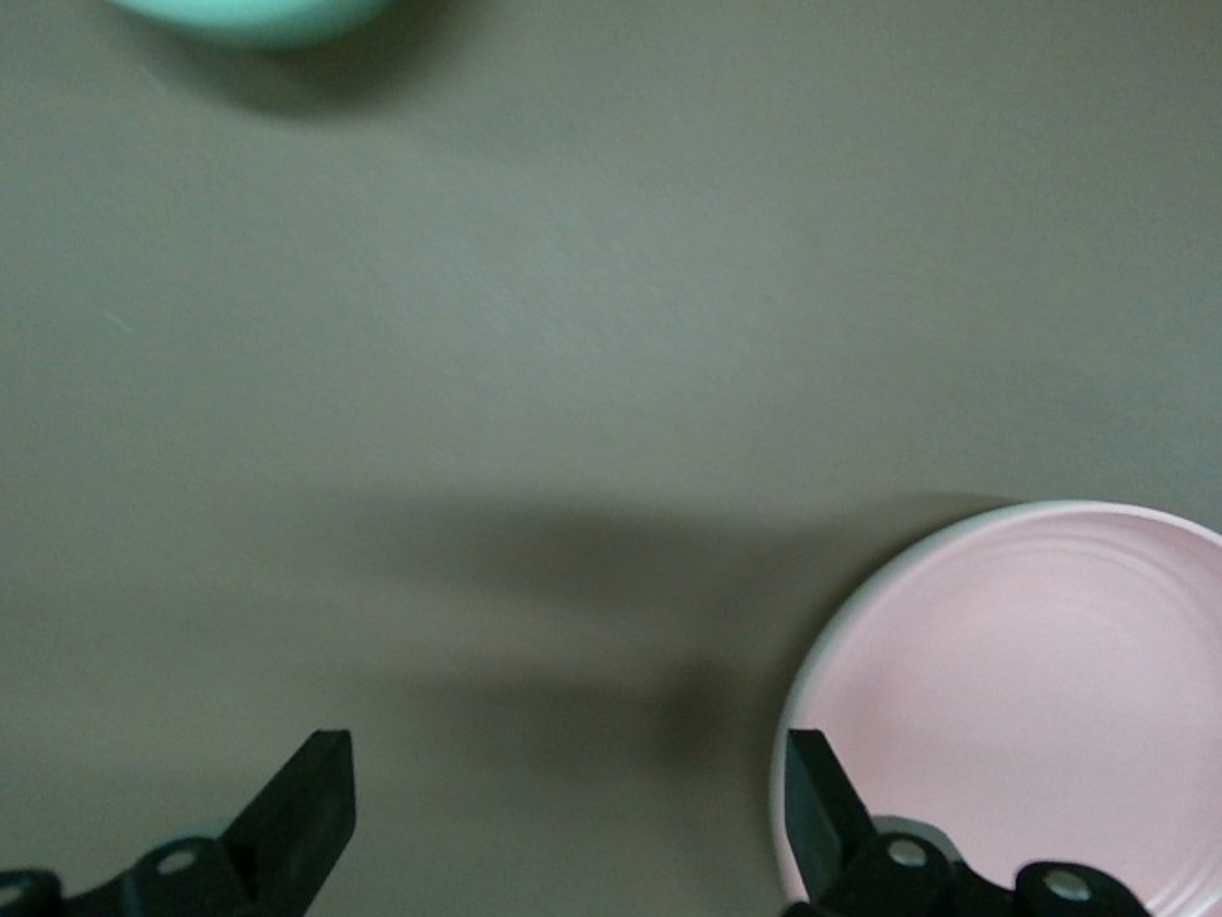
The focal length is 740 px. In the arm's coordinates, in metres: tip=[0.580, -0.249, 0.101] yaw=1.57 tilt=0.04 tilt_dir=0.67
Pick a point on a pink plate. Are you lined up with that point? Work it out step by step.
Pink plate: at (1033, 688)
Going straight down, the gripper lands at: (581, 605)
Offset right in the image ≈ 0.165 m
Offset up in the image ≈ -0.034 m
Image right, in the arm's axes = (cos(yaw), sin(yaw)) = (cos(1.57), sin(1.57)) = (0.001, 1.000)
Image up, in the arm's axes = (-sin(yaw), cos(yaw)) = (-1.000, 0.001)
Move = offset right × image right + offset up × image up = 0.165 × (0.001, 1.000) + (-0.034) × (-1.000, 0.001) = (0.034, 0.165) m
New position = tip + move = (0.580, -0.249) + (0.034, 0.165) = (0.614, -0.084) m
Distance to move = √(0.034² + 0.165²) = 0.168 m
Lined up (within 0.02 m)? 0.168 ≥ 0.02, so no
